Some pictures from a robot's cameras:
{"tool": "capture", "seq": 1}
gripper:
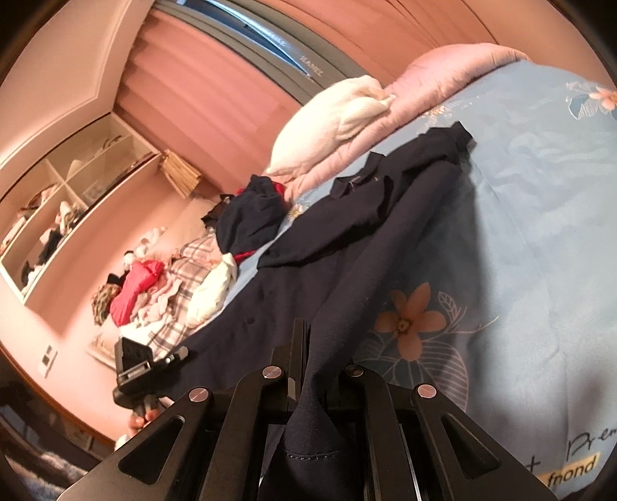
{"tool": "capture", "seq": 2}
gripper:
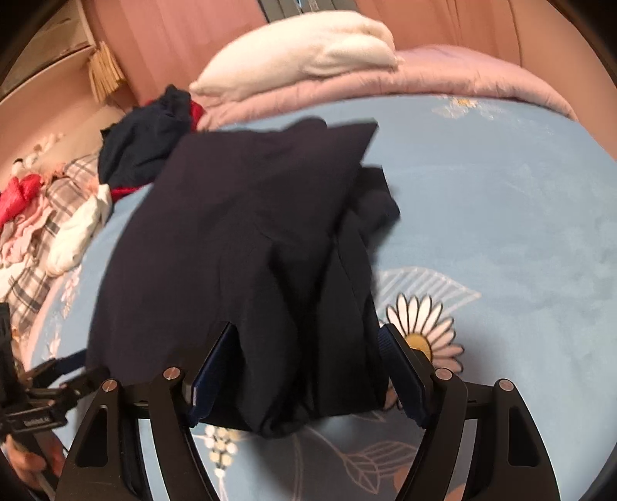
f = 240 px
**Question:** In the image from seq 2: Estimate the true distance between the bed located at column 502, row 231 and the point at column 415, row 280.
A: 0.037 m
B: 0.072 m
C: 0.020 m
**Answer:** B

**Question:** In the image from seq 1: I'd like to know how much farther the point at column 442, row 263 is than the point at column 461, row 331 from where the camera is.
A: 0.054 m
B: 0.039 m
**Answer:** A

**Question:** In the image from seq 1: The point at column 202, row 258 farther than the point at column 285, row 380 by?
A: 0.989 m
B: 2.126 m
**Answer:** A

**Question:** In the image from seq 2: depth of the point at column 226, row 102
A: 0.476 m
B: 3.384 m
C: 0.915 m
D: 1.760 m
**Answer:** A

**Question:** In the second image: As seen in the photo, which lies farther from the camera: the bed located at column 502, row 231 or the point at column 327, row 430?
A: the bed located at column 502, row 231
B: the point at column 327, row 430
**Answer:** A

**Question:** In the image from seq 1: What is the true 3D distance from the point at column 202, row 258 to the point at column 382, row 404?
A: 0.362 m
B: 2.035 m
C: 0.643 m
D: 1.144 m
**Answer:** D

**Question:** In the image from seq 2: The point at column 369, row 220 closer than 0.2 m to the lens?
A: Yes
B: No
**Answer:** A

